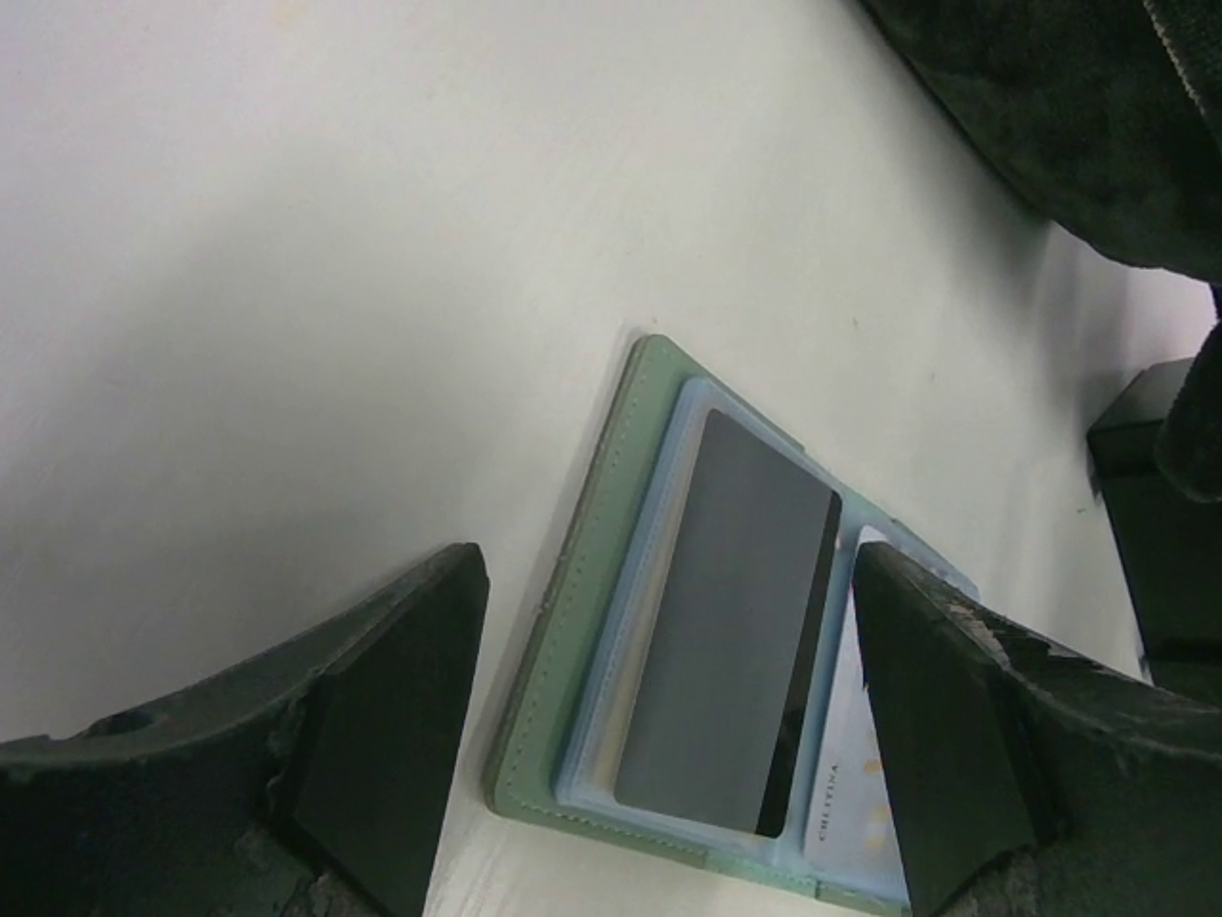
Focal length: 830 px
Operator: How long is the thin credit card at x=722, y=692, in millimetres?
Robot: 85
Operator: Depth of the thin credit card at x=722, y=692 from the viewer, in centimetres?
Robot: 18.0
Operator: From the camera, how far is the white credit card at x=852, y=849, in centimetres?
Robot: 20.6
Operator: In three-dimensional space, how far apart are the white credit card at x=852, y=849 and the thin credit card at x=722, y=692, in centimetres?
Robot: 6.3
